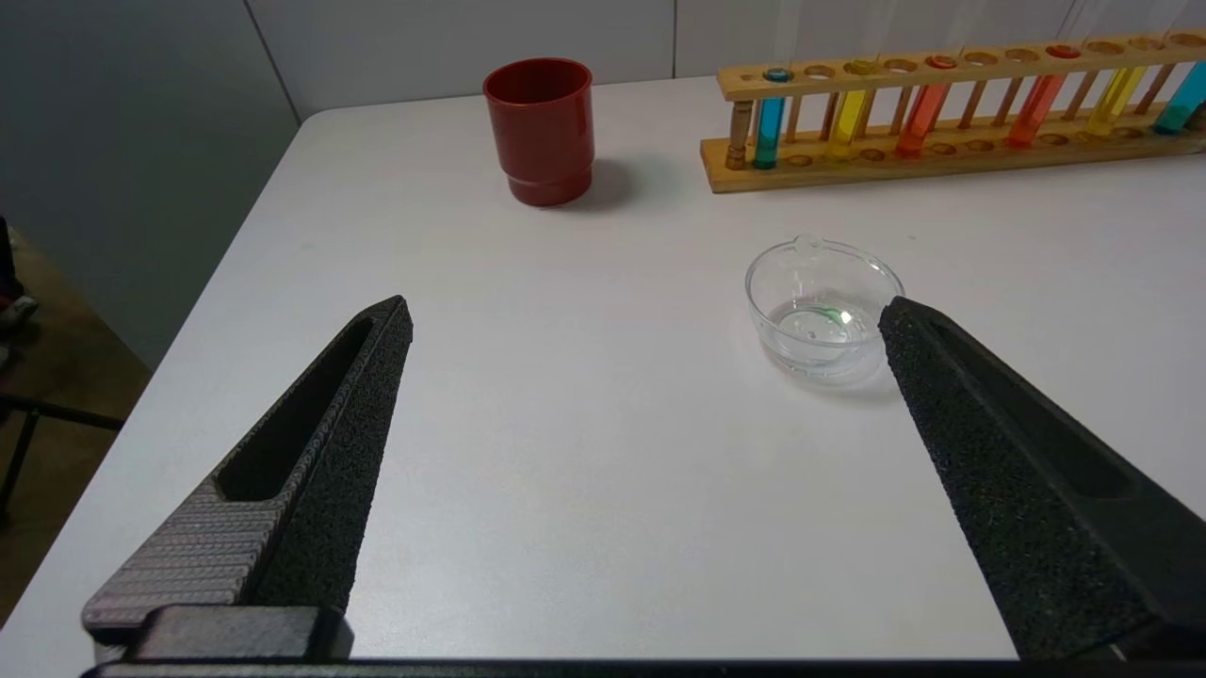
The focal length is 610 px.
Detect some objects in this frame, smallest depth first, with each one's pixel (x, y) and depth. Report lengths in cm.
1. red cup: [540, 111]; 42.5 cm
2. colored test tube: [1045, 94]; 44.2 cm
3. colored test tube: [925, 110]; 45.1 cm
4. colored test tube: [768, 124]; 45.3 cm
5. colored test tube: [852, 104]; 45.6 cm
6. colored test tube: [1123, 83]; 45.7 cm
7. wooden test tube rack: [973, 141]; 49.4 cm

